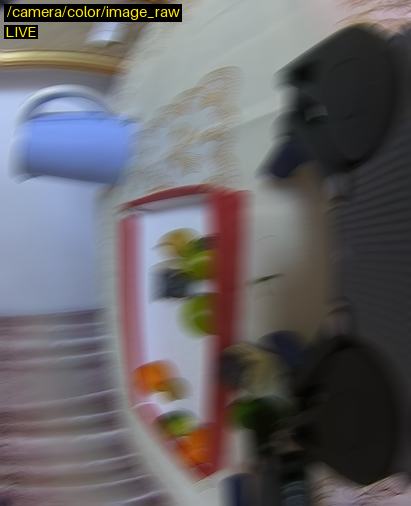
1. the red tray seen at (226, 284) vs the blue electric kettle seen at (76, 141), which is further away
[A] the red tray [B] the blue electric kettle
B
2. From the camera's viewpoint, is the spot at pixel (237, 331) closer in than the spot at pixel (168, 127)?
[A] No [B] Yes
B
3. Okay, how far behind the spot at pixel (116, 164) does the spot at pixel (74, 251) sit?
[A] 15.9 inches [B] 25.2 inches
B
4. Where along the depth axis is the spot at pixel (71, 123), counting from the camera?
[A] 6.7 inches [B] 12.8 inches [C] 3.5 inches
B
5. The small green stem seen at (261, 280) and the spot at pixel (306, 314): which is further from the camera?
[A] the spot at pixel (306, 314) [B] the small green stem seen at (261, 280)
B
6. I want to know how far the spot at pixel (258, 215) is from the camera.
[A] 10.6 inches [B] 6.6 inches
B
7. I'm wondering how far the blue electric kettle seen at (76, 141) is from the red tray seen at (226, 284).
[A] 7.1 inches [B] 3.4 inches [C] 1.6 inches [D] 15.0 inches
D
